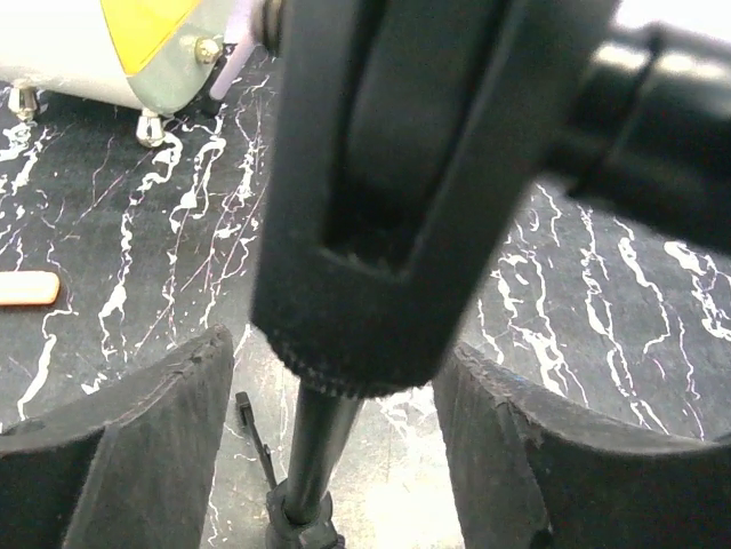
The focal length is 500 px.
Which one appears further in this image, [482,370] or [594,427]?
[482,370]

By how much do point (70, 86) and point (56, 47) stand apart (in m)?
0.05

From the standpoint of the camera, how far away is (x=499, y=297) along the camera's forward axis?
401 mm

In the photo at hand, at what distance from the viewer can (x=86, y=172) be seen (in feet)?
1.37

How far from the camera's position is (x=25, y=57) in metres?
0.35

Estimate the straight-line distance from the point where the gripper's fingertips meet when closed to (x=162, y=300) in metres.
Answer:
0.25

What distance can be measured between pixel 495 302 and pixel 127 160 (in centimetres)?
34.2

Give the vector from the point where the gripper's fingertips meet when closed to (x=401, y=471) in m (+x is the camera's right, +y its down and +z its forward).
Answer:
(0.033, 0.104, 0.161)

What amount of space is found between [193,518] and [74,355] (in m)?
0.26

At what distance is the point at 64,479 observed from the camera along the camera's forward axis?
57 millimetres

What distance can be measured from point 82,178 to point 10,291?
0.13 metres

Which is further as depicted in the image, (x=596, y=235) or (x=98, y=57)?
(x=596, y=235)

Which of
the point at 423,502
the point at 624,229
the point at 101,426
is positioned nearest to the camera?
the point at 101,426

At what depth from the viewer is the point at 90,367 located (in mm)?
319

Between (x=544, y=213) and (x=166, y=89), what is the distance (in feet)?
1.16

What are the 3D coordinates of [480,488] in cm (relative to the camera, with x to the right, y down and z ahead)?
(2.3, 4.4, 10.2)

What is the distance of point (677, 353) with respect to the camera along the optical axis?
0.39 m

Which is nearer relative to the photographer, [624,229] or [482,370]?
[482,370]

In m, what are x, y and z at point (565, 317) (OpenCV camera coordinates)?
(0.158, 0.034, 0.399)

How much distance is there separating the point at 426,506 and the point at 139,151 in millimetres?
379

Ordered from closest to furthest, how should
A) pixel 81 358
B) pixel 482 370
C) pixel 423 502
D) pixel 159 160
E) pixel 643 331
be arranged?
pixel 482 370, pixel 423 502, pixel 81 358, pixel 643 331, pixel 159 160

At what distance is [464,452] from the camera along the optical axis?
0.378 ft

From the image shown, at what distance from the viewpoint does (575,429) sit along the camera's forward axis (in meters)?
0.08

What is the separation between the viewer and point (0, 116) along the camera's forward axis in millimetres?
444

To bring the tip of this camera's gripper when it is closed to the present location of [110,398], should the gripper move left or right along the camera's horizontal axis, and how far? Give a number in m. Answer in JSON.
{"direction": "left", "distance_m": 0.036}

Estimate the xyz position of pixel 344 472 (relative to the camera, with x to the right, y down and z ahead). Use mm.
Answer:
(-13, 123, 304)

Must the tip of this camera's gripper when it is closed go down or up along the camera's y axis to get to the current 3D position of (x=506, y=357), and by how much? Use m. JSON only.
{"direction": "down", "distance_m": 0.042}
